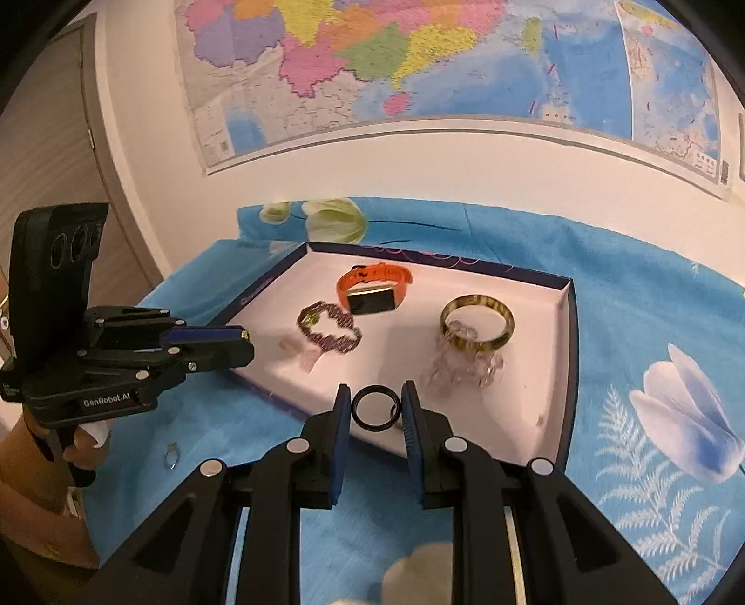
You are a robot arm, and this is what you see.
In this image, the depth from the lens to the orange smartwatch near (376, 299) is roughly 24.8 centimetres.
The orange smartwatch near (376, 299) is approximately 6.4 centimetres in width.
